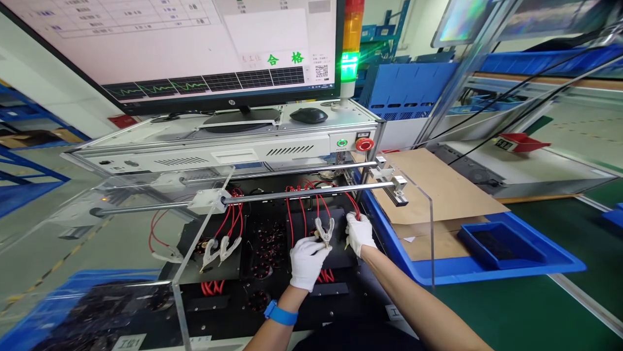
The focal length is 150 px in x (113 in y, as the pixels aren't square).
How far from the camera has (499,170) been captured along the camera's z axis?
1.926 ft

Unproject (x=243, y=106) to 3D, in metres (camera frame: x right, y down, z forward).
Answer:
(-0.185, -0.247, 0.429)

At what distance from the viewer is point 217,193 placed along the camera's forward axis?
0.305 m

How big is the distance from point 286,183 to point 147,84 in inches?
23.01

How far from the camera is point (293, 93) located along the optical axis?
366 millimetres

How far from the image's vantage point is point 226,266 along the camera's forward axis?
425 mm

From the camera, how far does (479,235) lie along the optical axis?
1.498ft

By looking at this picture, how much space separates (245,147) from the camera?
13.21 inches

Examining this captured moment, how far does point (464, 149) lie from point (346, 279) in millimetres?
912

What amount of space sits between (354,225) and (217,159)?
37.9cm

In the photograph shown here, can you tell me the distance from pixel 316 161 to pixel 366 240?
2.319ft

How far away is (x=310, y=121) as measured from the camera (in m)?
0.362

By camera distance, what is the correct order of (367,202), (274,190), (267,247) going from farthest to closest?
(274,190)
(367,202)
(267,247)

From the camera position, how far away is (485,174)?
2.013ft

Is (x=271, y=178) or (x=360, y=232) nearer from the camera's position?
(x=360, y=232)

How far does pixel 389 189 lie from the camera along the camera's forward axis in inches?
13.09

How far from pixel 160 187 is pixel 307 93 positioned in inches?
17.37

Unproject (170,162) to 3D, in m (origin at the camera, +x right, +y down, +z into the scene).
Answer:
(-0.320, -0.037, 0.358)

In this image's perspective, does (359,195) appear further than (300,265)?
Yes

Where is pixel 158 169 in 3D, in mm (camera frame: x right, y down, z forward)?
(-360, -19, 370)

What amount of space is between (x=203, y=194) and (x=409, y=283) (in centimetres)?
44.6

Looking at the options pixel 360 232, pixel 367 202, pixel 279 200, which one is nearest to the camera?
pixel 360 232

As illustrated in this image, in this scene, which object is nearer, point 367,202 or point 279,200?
point 367,202
